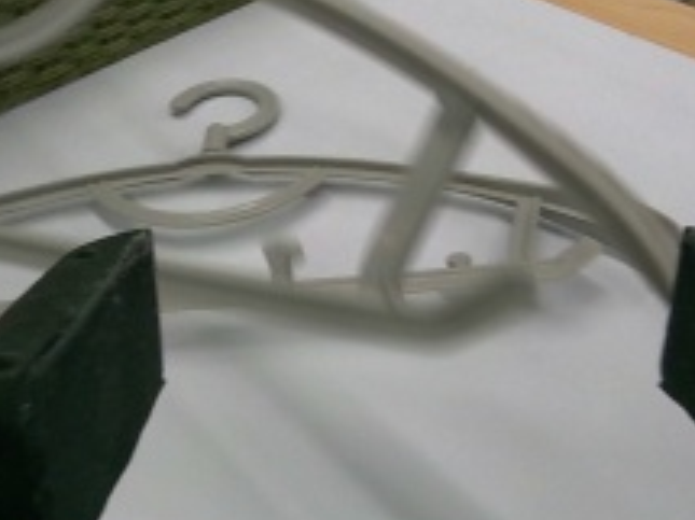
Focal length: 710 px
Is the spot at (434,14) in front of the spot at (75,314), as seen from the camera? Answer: No.
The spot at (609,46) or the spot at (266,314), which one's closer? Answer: The spot at (266,314).
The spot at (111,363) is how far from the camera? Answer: Approx. 3.2 in.
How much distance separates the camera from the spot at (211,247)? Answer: Approx. 13.0 in.
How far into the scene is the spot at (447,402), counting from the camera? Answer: Approx. 10.6 in.
